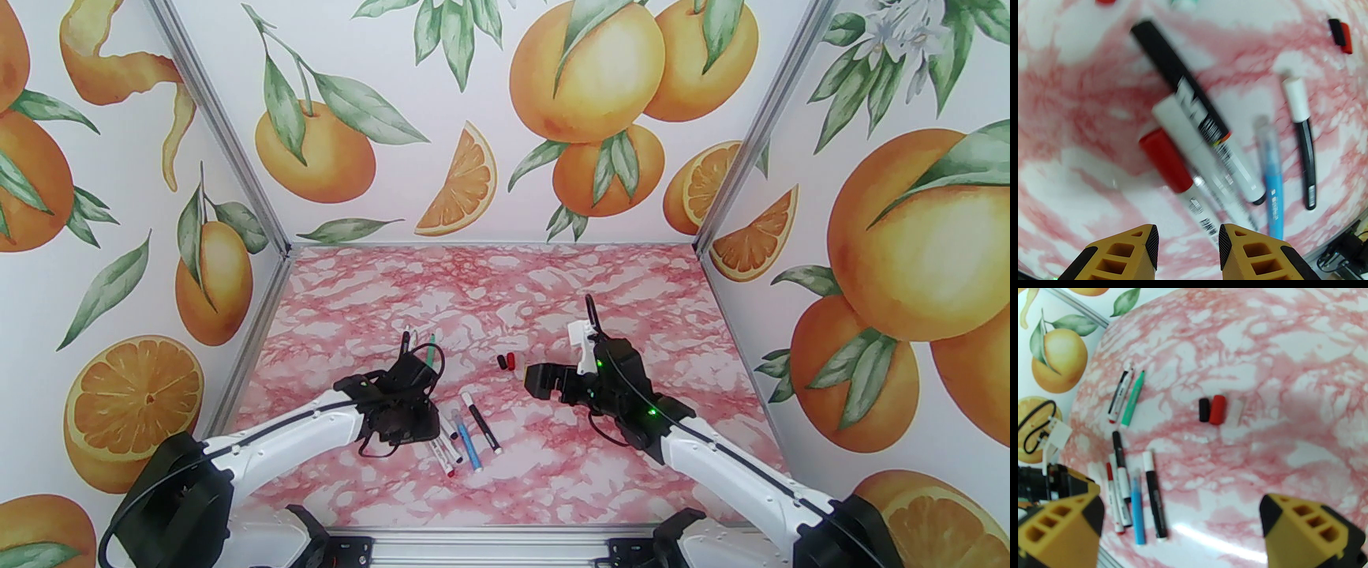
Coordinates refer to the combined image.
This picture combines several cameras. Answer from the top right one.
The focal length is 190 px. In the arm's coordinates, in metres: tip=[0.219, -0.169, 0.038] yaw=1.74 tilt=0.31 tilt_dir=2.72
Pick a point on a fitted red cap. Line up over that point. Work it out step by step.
Fitted red cap: pixel (1166, 161)
Spot straight below the gripper: (1169, 196)
Offset right in the image: about -0.003 m
Offset up in the image: about 0.031 m
Image right, in the arm's axes = (cos(yaw), sin(yaw)) = (cos(1.74), sin(1.74)) = (-0.168, 0.986)
Image up, in the arm's axes = (-sin(yaw), cos(yaw)) = (-0.986, -0.168)
Move = offset right * image right + offset up * image up = -0.003 * (-0.168, 0.986) + 0.031 * (-0.986, -0.168) = (-0.030, -0.008) m
Goal = tip + move = (0.219, -0.169) + (-0.030, -0.008) = (0.189, -0.177) m
Length of the move = sqrt((-0.030)^2 + (-0.008)^2) = 0.031 m
Lined up to begin with (within 0.02 m)? 0.031 >= 0.02, so no
